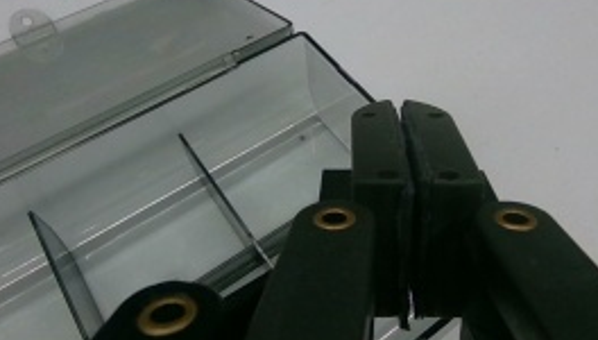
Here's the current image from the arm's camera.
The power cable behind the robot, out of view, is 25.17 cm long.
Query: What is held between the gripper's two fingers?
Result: Nothing, they look closed and empty
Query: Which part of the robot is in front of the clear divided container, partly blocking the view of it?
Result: Gripper
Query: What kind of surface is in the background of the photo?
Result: A plain, pale surface
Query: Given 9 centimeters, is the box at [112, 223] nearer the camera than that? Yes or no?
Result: No
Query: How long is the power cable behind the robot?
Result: The power cable is 25.17 cm long.
